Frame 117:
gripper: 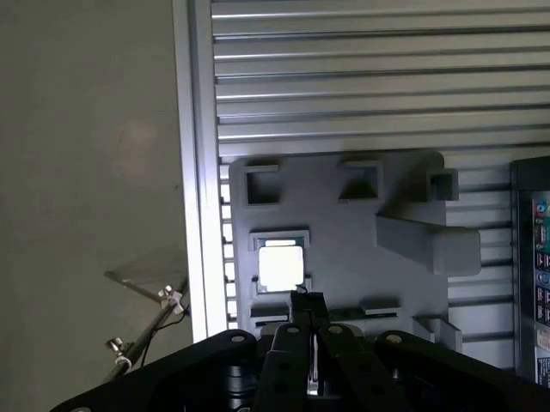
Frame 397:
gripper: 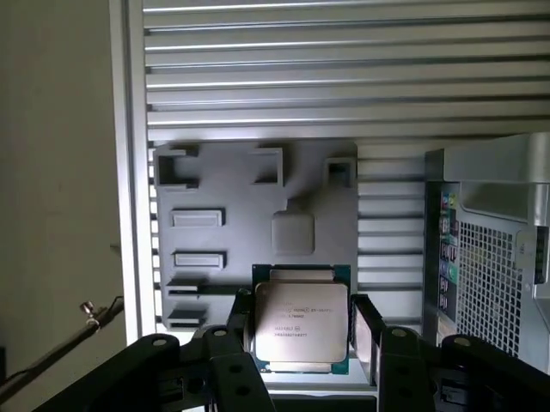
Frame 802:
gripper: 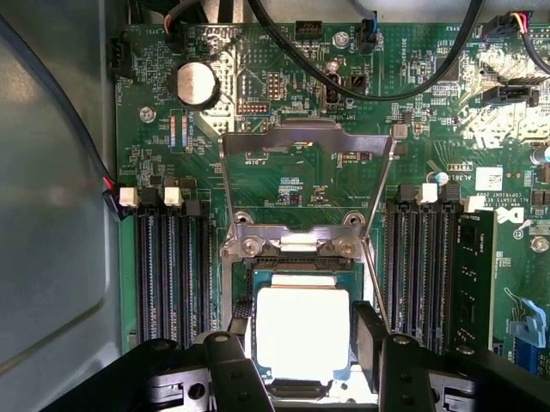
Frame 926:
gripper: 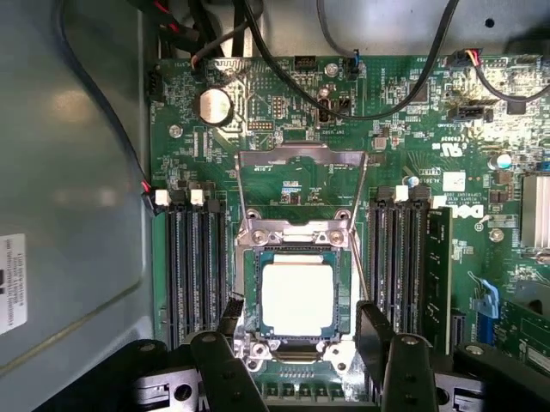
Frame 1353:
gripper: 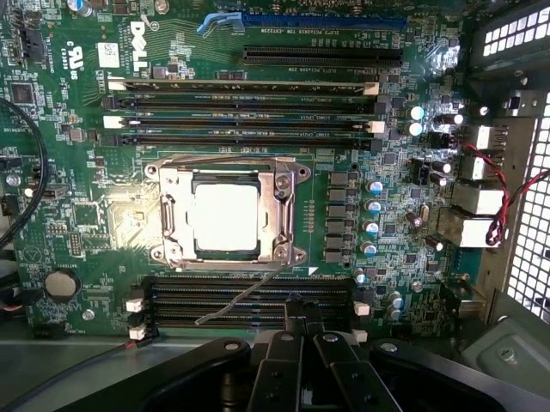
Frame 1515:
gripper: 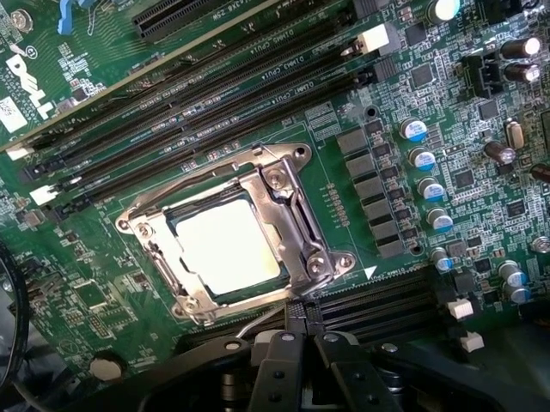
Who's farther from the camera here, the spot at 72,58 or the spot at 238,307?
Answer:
The spot at 238,307
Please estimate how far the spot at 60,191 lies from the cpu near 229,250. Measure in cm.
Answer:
8.0 centimetres
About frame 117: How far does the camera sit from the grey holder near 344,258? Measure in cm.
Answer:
33.3 centimetres
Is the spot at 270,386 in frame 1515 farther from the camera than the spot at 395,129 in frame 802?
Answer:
No
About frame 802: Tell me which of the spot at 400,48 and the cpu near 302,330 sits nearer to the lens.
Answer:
The cpu near 302,330
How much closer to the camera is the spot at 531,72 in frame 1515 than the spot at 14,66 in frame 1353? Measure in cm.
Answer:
8.4 centimetres
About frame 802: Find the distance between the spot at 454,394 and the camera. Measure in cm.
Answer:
8.9 centimetres
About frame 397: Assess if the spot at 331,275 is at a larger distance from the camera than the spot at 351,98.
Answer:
No
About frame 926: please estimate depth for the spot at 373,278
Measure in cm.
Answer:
20.5 centimetres
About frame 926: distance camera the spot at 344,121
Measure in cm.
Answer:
20.4 centimetres
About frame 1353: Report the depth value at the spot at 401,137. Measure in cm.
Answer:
20.8 centimetres
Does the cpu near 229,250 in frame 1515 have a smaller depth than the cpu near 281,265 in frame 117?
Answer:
Yes
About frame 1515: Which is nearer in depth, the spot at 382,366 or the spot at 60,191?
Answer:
The spot at 382,366
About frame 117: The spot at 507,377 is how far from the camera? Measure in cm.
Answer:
8.2 centimetres
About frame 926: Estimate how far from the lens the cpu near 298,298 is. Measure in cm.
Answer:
20.2 centimetres
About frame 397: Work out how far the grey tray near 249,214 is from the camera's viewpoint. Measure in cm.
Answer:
35.8 centimetres
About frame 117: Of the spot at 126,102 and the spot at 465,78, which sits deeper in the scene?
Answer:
The spot at 126,102
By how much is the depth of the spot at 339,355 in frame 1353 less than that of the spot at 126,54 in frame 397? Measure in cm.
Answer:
26.3 centimetres
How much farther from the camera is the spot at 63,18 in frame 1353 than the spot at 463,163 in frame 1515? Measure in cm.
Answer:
5.2 centimetres
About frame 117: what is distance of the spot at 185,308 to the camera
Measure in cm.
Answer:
73.9 centimetres
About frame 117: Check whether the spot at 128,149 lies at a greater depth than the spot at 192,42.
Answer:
Yes
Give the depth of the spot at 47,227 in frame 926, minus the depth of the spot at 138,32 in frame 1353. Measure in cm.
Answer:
-7.0 centimetres
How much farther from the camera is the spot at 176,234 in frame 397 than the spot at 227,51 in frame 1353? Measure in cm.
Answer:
16.8 centimetres
